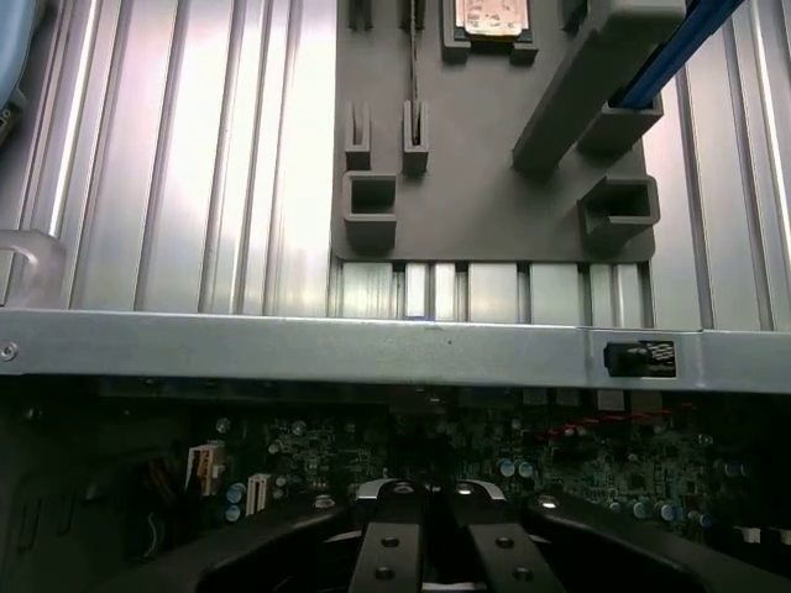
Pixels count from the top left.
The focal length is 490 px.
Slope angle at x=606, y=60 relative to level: 83°
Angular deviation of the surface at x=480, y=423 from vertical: 86°
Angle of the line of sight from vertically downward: 14°
